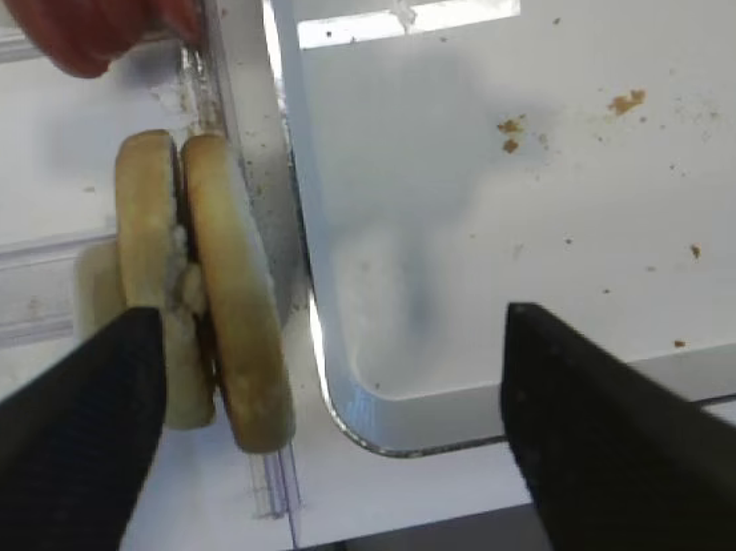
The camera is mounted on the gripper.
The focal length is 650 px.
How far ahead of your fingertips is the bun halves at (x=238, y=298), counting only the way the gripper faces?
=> 0.030 m
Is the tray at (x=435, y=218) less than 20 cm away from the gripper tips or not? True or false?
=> true
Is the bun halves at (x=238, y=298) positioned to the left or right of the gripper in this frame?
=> left
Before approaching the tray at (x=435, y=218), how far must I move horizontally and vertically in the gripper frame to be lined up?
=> right 0.040 m; down 0.025 m
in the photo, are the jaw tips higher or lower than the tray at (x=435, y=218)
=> lower
